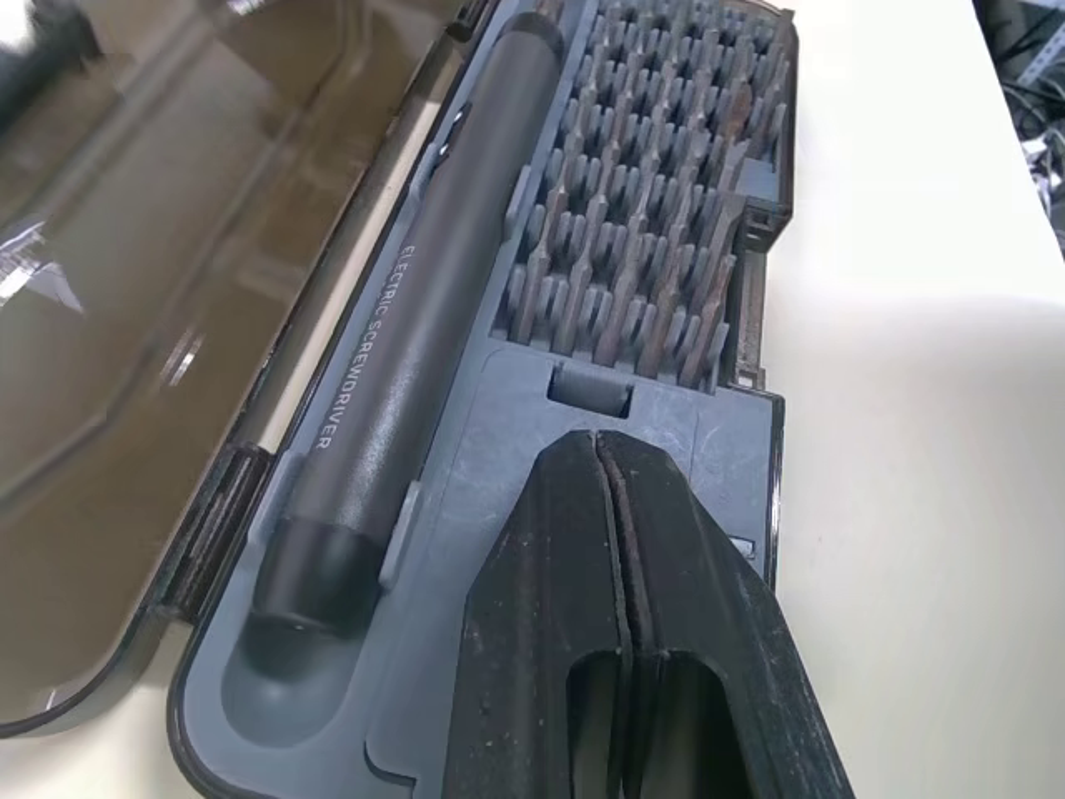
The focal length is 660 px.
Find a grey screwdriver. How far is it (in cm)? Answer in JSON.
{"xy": [326, 548], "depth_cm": 8.6}
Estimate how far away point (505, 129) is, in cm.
12.5
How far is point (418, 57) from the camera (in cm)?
17.5
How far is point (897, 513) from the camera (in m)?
0.13
